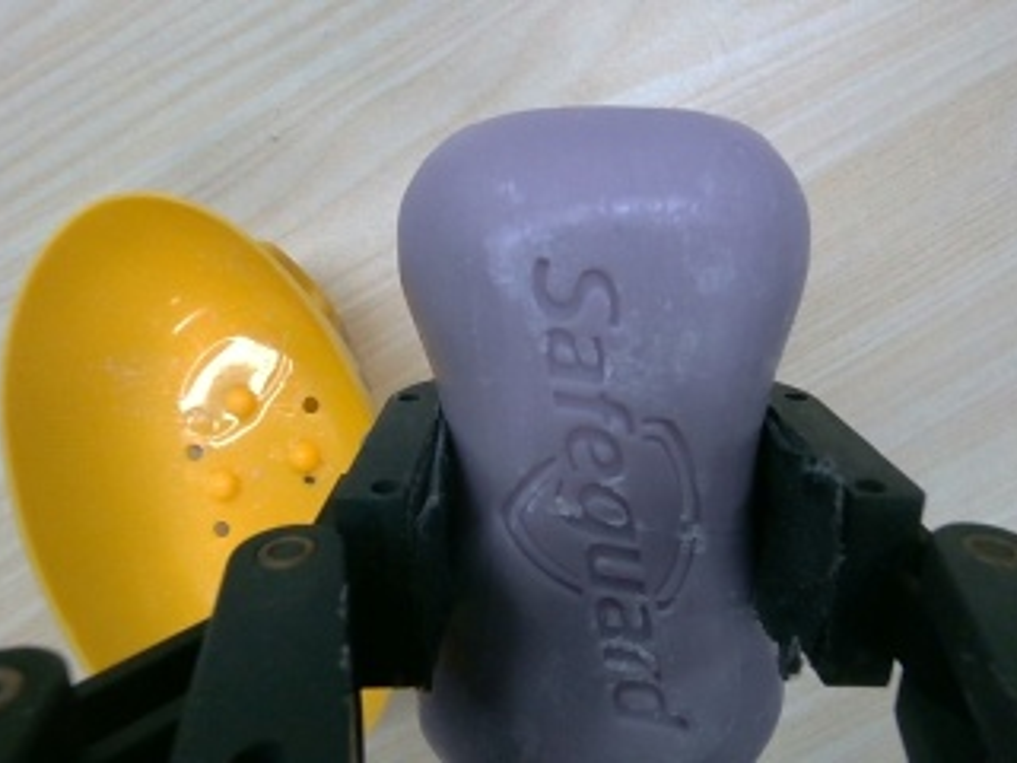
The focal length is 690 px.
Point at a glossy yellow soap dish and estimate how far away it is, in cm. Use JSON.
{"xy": [185, 408], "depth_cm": 17.1}
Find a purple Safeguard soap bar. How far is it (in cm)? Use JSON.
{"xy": [602, 224], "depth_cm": 6.9}
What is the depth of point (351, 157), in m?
0.202
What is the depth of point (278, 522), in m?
0.172
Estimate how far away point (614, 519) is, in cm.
7.8
